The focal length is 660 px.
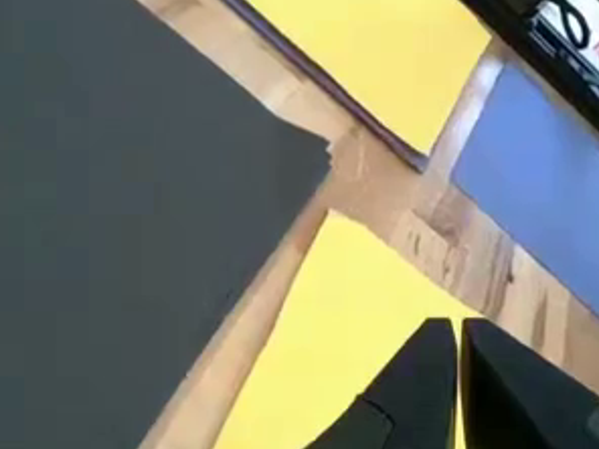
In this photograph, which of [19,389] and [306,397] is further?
[306,397]

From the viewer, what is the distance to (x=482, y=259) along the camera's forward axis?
1.275 feet

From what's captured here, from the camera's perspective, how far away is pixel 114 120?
0.961 ft

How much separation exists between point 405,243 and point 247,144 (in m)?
0.101

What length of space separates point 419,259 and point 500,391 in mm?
288

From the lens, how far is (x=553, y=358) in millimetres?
373

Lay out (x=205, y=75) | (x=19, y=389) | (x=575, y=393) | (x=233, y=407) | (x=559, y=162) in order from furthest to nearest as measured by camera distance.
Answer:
(x=559, y=162) > (x=205, y=75) > (x=233, y=407) > (x=19, y=389) > (x=575, y=393)

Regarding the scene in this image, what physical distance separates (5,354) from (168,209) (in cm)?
8.9

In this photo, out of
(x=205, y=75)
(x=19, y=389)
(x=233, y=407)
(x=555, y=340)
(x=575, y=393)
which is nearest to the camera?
(x=575, y=393)

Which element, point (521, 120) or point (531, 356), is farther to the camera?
point (521, 120)

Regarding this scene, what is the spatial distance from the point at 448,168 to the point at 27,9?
0.251 meters

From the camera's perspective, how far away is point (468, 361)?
0.084 meters

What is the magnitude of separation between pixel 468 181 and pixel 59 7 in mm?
257

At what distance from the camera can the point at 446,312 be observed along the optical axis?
34.4 cm

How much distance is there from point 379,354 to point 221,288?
0.081 m

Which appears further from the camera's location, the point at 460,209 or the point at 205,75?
the point at 460,209

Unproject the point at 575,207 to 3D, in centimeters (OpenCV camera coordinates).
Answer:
(21.6, -1.3, 48.9)

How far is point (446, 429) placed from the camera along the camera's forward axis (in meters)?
0.063

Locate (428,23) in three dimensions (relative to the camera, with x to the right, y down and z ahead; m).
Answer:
(0.104, -0.162, 0.518)

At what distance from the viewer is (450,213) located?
39.6cm

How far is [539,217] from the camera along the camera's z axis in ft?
1.477

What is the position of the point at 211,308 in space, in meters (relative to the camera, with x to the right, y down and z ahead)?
(-0.034, 0.033, 0.267)

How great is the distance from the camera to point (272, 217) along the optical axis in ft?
1.023
